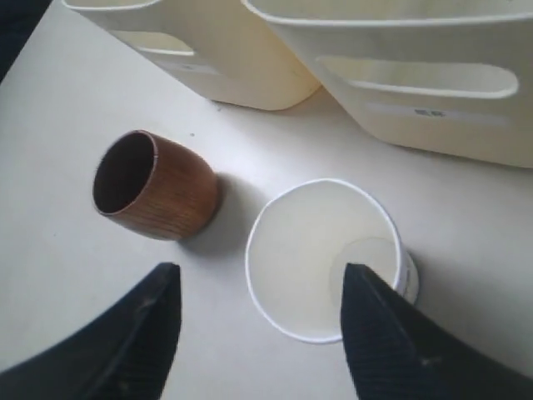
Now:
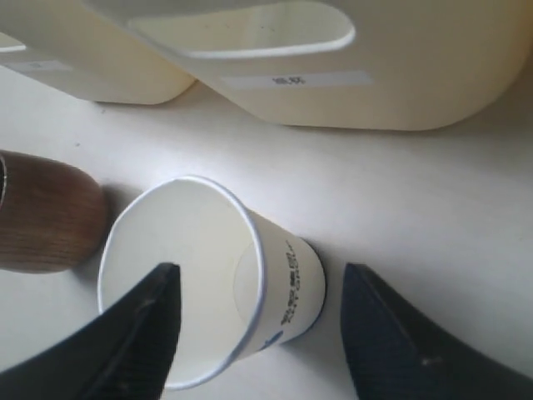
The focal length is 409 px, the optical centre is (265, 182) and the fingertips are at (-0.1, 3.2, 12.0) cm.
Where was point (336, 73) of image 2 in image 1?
[479, 114]
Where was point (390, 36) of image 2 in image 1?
out of view
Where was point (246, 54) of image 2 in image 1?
[405, 90]
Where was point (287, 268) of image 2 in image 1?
[406, 267]
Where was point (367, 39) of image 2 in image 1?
[524, 95]
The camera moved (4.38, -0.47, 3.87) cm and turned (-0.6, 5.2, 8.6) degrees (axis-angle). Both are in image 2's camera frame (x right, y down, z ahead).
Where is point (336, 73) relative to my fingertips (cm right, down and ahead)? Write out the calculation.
Same point in image 1: (479, 114)
Lens distortion: small
Corrected for the turn = (479, 114) rotated by (0.6, -5.2, -8.6) degrees = (422, 85)
Parallax in x = 422 - 336 = 86 px
Pixels from centre = 422 - 265 = 157 px
Depth = (focal length · move right - pixels from centre · move ahead) / parallax = (409 · 4.38 - 157 · 3.87) / 86 = (1791.42 - 607.59) / 86 = 1183.83 / 86 = 13.8 cm
Right of the camera = (x - centre x) · depth / focal length = (336 - 265) · 13.8 / 409 = 2.4 cm
Down from the camera = (y - centre y) · depth / focal length = (73 - 182) · 13.8 / 409 = -3.7 cm
From the fingertips = (right, down, depth) - fingertips = (2.4, -3.7, 13.8) - (-0.1, 3.2, 12.0) = (2.5, -6.9, 1.8) cm
Between the fingers? no
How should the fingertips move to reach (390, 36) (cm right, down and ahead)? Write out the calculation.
Same point in image 1: out of view, so can't triangulate
Estimated depth ≈ 11.7 cm
Right of the camera = (x - centre x) · depth / focal length = (390 - 265) · 11.7 / 409 = 3.6 cm
Down from the camera = (y - centre y) · depth / focal length = (36 - 182) · 11.7 / 409 = -4.2 cm
From the fingertips = (right, down, depth) - fingertips = (3.6, -4.2, 11.7) - (-0.1, 3.2, 12.0) = (3.7, -7.4, -0.3) cm
Between the fingers? no
